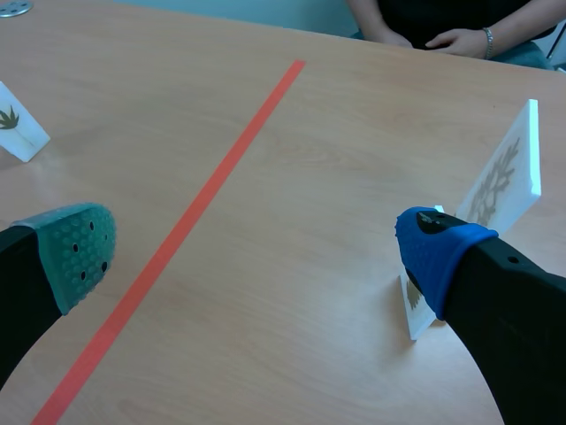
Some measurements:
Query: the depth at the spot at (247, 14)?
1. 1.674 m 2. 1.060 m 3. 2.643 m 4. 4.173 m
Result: 2
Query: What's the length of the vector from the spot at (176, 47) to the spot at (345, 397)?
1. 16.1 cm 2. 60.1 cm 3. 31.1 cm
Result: 2
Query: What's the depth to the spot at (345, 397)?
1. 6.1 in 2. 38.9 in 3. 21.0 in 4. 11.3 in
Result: 4
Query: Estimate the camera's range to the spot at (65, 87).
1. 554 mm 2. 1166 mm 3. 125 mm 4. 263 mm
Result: 1
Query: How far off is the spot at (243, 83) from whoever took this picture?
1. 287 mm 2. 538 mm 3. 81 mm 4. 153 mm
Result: 2
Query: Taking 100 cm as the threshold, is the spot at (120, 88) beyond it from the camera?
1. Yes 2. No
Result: 2
